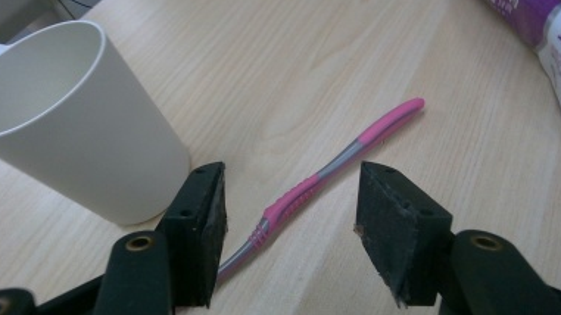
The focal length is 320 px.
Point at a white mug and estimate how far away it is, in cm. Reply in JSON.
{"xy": [55, 108], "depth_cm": 12.3}
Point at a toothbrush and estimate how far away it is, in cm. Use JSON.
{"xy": [395, 118], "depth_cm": 18.1}
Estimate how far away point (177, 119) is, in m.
0.247
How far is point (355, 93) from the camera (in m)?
0.212
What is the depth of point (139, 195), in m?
0.177
